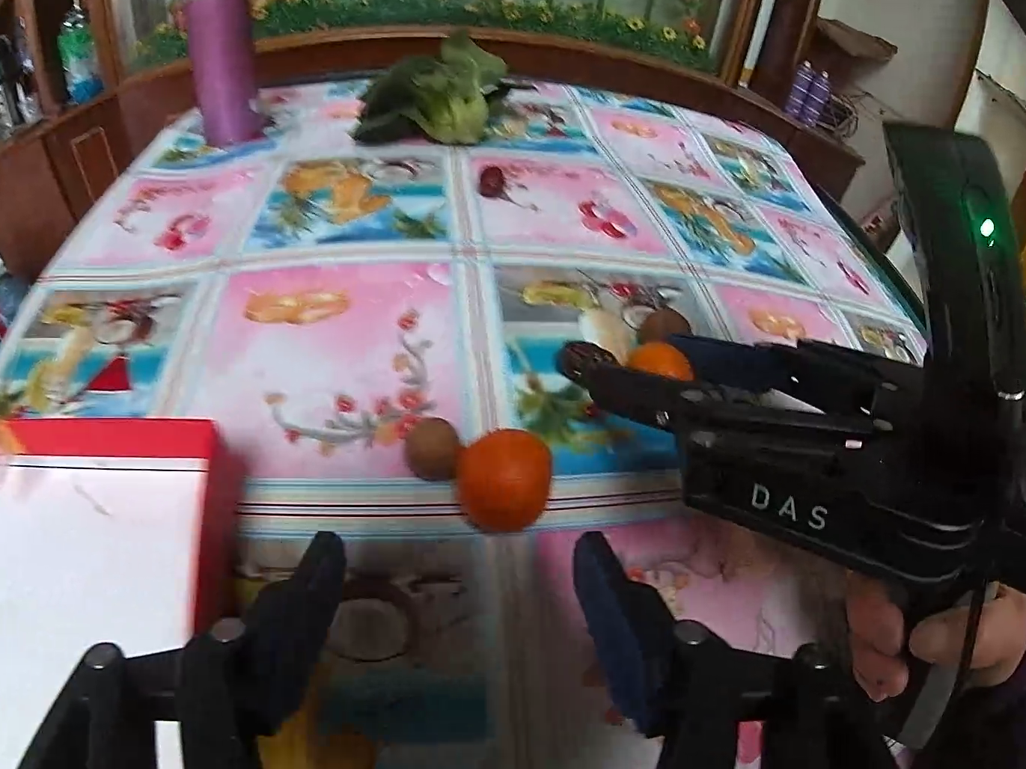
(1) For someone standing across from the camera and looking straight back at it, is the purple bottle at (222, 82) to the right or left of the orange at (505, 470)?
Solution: Right
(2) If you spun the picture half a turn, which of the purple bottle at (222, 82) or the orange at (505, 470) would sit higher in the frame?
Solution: The orange
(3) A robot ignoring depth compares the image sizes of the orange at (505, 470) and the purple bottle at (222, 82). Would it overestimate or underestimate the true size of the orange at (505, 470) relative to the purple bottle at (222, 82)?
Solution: Overestimate
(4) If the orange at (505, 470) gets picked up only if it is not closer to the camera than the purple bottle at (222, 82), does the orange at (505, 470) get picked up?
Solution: No
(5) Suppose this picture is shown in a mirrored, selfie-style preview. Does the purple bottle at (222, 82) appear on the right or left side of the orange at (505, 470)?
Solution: Right
